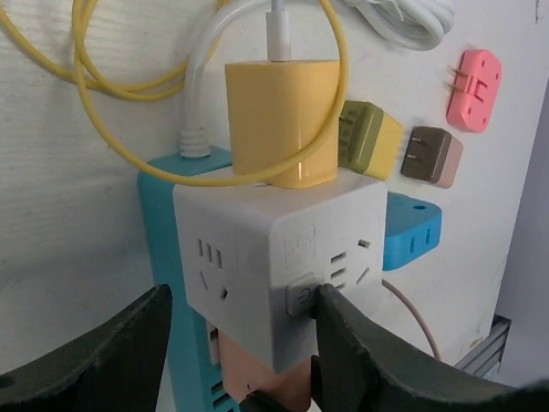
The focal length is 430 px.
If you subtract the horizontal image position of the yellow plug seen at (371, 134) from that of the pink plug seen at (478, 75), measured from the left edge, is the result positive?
Yes

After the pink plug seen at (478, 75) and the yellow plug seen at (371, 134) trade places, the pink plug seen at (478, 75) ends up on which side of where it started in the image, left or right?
Left

